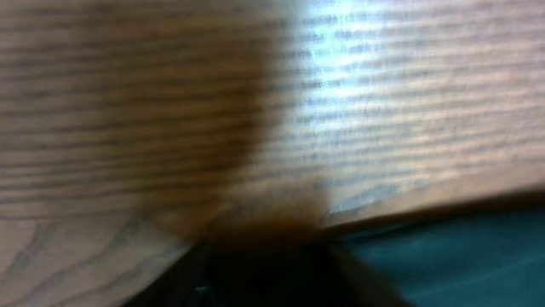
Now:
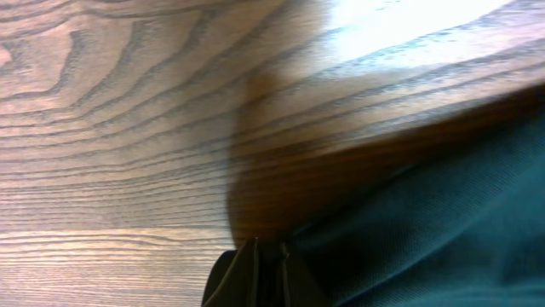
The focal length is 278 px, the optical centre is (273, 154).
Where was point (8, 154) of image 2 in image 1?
out of view
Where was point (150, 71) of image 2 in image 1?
[58, 273]
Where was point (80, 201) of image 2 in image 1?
out of view
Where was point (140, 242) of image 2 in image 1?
out of view
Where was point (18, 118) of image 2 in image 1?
out of view
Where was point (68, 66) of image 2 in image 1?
out of view
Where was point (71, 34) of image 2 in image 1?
out of view
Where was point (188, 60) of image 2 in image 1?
[113, 260]
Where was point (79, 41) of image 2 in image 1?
out of view
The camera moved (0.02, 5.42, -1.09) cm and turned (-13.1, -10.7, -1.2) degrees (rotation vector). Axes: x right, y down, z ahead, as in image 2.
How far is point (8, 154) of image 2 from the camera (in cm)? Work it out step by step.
Match in image 1: out of view, so can't triangulate
Estimated depth ~ 16.2 cm
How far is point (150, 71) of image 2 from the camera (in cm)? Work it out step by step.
Match in image 1: (58, 273)
Lens distortion: small
With the camera's turn undone = (58, 273) rotated by (13.1, 10.7, 1.2) degrees = (140, 192)
Parallax in y = 192 - 71 = 121 px
Pixels from centre = 192 - 154 = 38 px
Depth = (focal length * move down - pixels from centre * move ahead) / parallax = (278 * 5.42 - 38 * (-1.09)) / 121 = (1506.76 - (-41.42)) / 121 = 1548.18 / 121 = 12.8 cm
